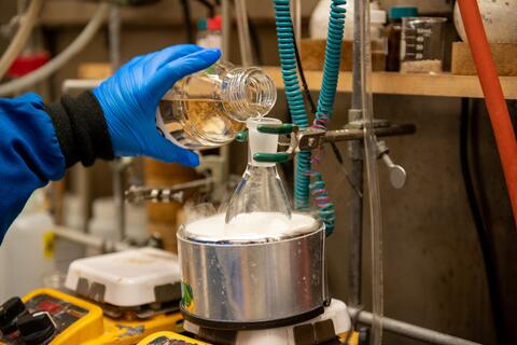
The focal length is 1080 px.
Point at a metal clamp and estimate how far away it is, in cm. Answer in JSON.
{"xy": [320, 137], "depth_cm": 87.5}
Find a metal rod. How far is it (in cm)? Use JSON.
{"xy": [117, 161], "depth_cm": 138.4}
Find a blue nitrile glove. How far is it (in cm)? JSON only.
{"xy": [144, 99], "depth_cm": 95.6}
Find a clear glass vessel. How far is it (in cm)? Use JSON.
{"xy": [214, 105], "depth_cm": 95.9}
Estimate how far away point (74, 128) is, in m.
0.955
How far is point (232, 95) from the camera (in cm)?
90.2
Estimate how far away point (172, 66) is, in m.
0.935
